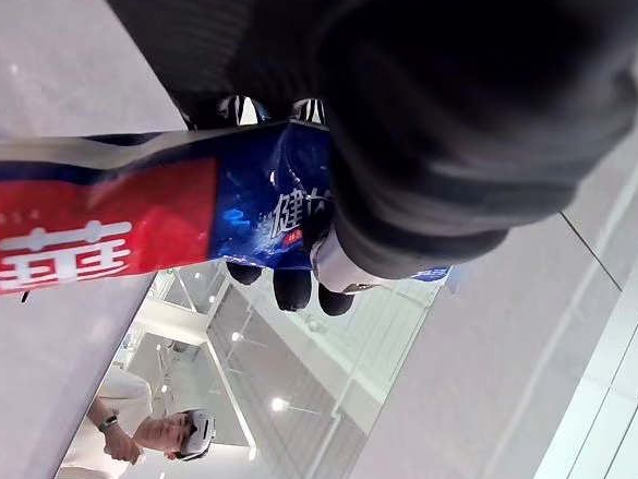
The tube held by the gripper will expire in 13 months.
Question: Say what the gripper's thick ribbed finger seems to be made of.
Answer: Rubber or soft plastic

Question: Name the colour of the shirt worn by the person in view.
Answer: The person's shirt is white.

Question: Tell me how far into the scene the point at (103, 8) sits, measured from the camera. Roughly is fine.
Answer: 41 cm.

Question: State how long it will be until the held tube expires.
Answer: The held tube will expire in 13 months.

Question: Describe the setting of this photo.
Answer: A brightly lit indoor room

